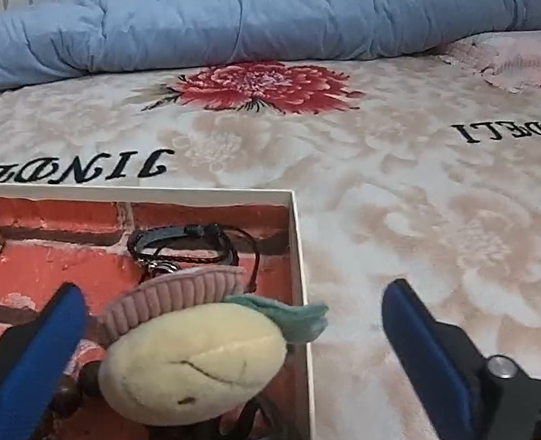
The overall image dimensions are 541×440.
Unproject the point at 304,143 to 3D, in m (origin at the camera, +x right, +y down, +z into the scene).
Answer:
(0.032, -0.071, 0.375)

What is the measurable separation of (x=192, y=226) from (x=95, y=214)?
0.076 metres

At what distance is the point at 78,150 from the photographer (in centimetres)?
38.7

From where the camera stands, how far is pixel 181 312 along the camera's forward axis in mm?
105

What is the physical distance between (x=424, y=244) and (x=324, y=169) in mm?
110

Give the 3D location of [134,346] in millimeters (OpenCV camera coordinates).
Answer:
(-34, 33, 97)

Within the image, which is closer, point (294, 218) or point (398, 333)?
point (398, 333)

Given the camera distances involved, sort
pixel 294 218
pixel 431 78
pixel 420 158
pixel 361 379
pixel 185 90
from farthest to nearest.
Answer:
pixel 431 78 > pixel 185 90 > pixel 420 158 > pixel 294 218 > pixel 361 379

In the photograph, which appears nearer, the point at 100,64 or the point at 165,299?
the point at 165,299

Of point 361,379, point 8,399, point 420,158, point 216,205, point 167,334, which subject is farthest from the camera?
point 420,158

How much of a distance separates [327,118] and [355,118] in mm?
34

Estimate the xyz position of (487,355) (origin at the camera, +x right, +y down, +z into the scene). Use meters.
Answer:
(0.116, 0.075, 0.186)

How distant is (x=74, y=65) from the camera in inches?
24.27

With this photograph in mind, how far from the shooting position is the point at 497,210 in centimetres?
29.3

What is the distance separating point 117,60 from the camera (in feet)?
2.033

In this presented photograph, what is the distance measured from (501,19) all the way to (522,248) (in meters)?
0.620

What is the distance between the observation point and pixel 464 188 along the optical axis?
32.2cm

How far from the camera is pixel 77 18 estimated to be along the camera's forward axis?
60.1 cm

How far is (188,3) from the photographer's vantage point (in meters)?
0.638

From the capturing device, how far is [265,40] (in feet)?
2.103

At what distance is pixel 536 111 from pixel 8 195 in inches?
25.91

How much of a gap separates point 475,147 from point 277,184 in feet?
0.741

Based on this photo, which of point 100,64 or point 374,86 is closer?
point 374,86
